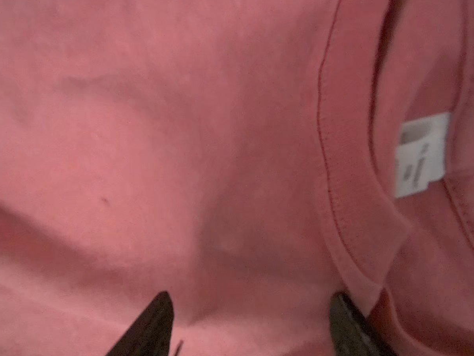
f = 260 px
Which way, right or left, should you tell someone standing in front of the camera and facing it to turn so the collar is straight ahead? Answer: Left
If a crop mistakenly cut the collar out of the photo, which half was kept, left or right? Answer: Left
